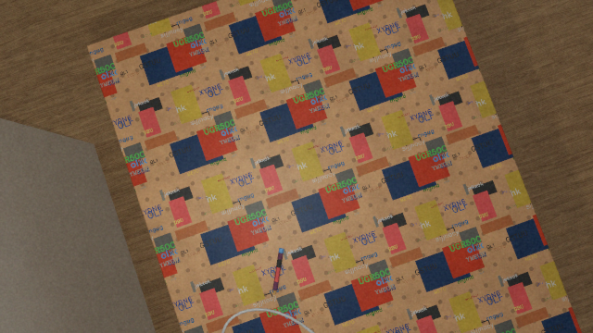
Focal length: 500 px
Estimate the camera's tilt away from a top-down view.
Approx. 4 degrees

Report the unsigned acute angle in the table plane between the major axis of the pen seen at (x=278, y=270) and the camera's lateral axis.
Approx. 81 degrees

